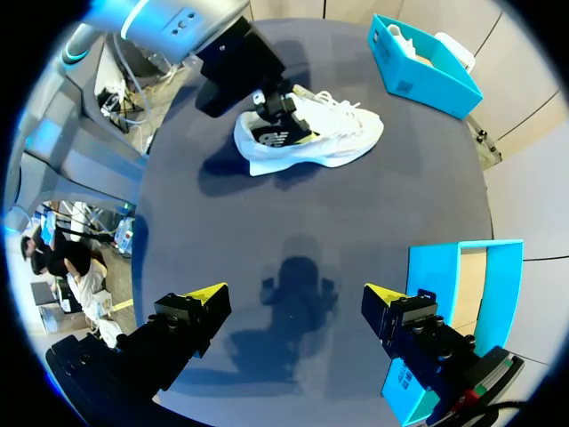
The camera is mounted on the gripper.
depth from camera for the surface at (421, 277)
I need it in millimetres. 297 millimetres
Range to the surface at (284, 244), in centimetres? 33.2 centimetres
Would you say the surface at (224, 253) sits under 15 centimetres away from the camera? No
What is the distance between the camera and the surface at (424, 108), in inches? 14.9 inches
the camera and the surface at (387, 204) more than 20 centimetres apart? Yes
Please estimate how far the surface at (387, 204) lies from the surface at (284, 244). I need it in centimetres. 21.2 centimetres
